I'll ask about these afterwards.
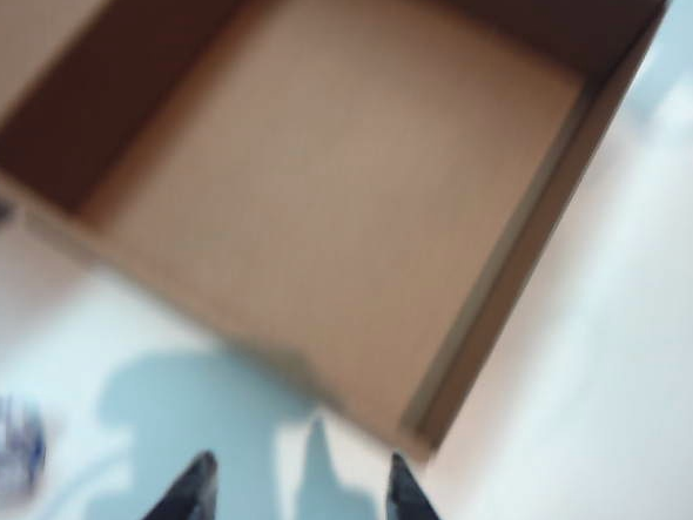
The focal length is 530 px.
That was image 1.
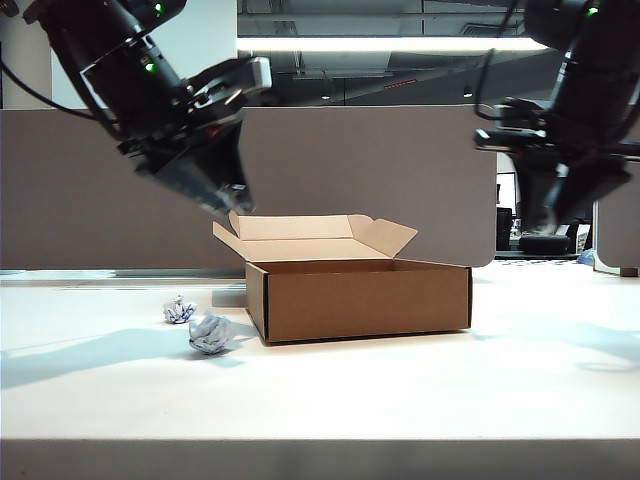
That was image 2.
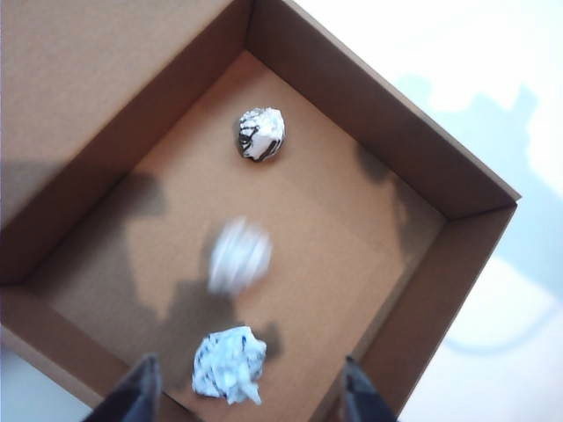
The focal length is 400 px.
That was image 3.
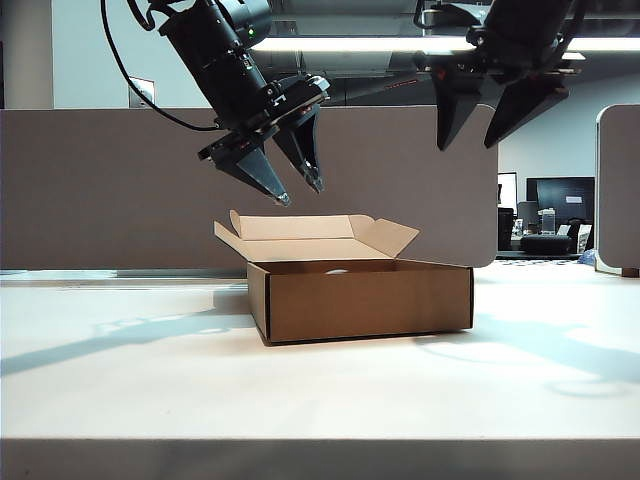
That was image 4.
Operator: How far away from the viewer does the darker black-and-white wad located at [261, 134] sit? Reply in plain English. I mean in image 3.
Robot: Roughly 9.2 inches.
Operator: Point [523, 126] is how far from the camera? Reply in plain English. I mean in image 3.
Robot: About 12.4 inches from the camera.
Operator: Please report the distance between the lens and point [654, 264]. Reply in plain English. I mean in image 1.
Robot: 9.8 inches or so.
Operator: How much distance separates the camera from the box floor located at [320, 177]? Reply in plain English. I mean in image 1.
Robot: Looks like 10.1 inches.
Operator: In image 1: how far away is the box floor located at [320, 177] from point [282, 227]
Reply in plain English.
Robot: Roughly 1.2 inches.
